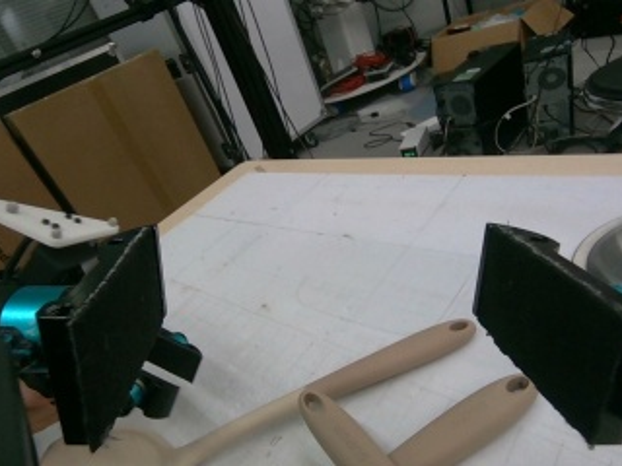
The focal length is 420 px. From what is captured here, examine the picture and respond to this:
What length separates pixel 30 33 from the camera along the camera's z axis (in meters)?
2.258

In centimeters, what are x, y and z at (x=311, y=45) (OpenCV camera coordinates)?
(0.1, -132.2, 297.5)

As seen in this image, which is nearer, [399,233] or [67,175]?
[399,233]

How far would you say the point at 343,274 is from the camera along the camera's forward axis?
40.6 centimetres

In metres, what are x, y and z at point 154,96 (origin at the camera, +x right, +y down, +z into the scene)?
(-0.749, -0.655, 1.958)

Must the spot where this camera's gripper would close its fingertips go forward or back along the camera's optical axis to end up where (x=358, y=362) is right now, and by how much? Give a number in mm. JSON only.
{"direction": "forward", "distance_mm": 179}

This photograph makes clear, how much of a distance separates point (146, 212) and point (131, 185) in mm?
153

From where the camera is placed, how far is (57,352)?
60 millimetres

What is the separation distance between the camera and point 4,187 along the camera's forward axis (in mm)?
1620

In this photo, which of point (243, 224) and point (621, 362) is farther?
point (243, 224)

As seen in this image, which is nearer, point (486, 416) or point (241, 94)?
point (486, 416)

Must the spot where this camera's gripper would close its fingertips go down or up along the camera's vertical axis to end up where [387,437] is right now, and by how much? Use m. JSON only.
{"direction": "down", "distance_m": 0.117}

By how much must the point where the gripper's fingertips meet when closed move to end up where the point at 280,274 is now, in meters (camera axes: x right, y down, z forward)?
(-0.032, 0.038, 0.330)

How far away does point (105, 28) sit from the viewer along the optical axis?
116.7cm

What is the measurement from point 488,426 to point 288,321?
0.187 meters

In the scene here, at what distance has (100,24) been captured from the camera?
1.154 m

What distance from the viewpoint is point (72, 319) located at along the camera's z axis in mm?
60

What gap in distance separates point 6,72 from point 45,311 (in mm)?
1312

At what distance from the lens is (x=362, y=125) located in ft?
8.529

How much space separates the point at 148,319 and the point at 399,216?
1.285 feet

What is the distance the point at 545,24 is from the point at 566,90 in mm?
908

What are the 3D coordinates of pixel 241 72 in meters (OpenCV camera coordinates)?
(-0.244, -0.562, 1.461)

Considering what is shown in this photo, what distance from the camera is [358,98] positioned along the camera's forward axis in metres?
2.956

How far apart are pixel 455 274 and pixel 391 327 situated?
0.071 m

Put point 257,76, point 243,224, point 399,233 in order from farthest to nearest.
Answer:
point 257,76 → point 243,224 → point 399,233

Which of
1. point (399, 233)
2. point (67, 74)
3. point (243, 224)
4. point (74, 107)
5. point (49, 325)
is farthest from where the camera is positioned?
point (67, 74)

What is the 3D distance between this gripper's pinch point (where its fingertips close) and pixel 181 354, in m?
0.208
